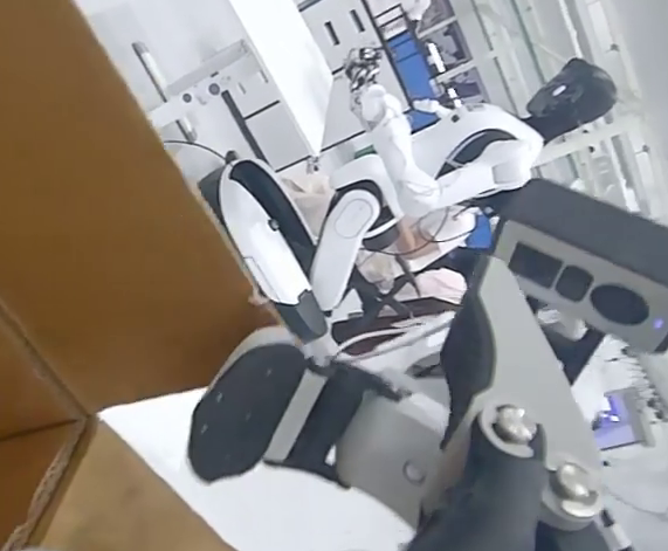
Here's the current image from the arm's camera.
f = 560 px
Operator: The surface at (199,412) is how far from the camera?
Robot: Approximately 0.186 m.
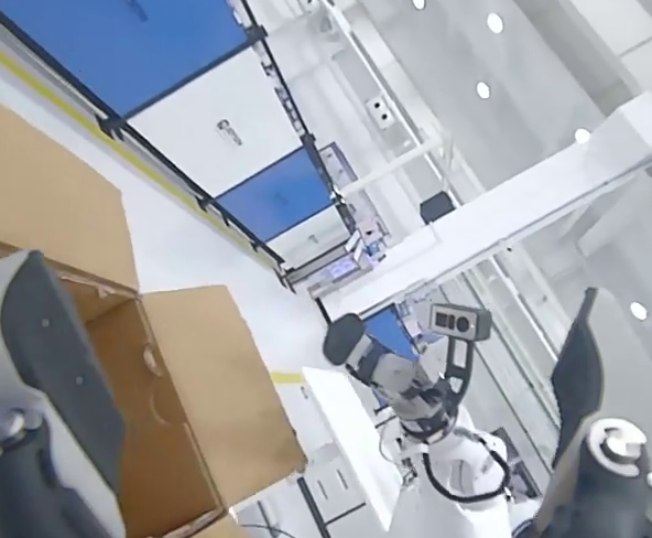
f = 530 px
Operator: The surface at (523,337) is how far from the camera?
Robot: Approximately 6.802 m.
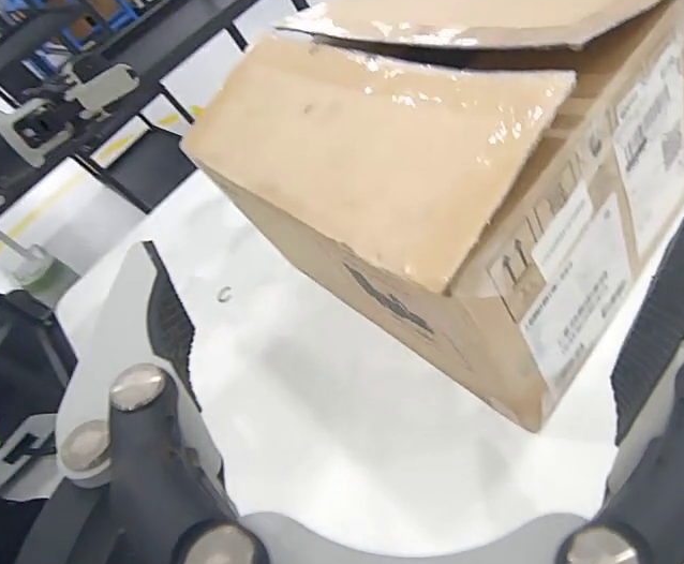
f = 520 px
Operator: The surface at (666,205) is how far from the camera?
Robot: Approximately 0.324 m.
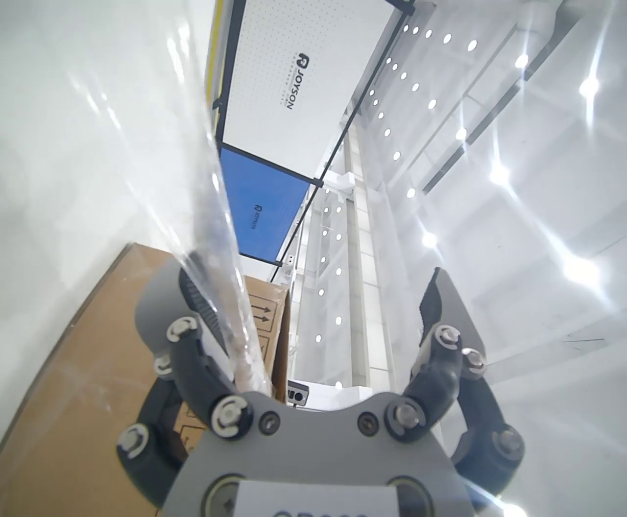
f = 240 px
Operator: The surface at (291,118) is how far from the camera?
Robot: Approximately 2.002 m.
